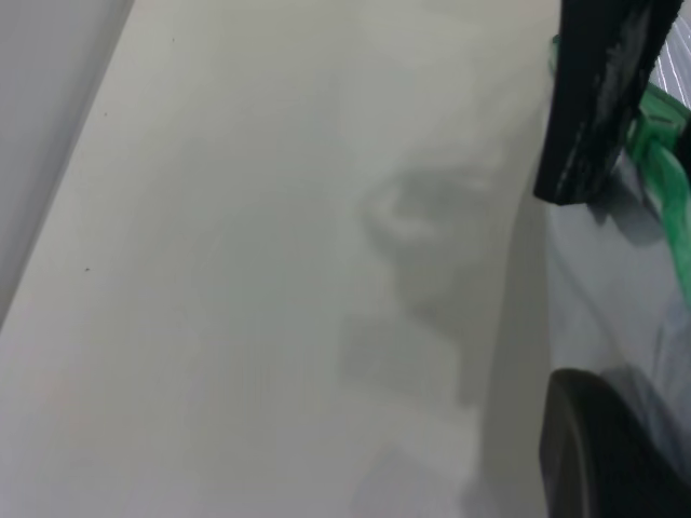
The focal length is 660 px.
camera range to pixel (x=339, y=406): 246 millimetres
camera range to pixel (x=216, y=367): 262 millimetres
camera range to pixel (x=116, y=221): 306 millimetres
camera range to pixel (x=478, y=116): 299 millimetres
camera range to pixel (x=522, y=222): 270 millimetres
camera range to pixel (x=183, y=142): 323 millimetres
